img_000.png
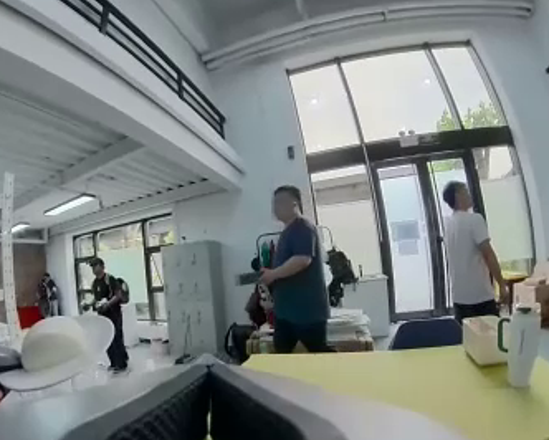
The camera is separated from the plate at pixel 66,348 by 18 centimeters.
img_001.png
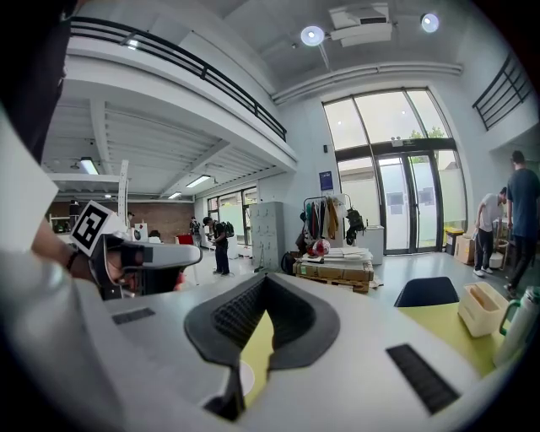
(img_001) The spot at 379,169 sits 235 centimeters from the camera.
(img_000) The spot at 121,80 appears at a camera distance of 156 centimeters.
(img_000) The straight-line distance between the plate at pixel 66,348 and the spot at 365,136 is 434 centimeters.
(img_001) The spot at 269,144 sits 224 centimeters from the camera.
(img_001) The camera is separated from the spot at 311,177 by 304 centimeters.
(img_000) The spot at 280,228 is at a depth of 375 centimeters.
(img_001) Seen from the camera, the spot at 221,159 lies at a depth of 276 centimeters.
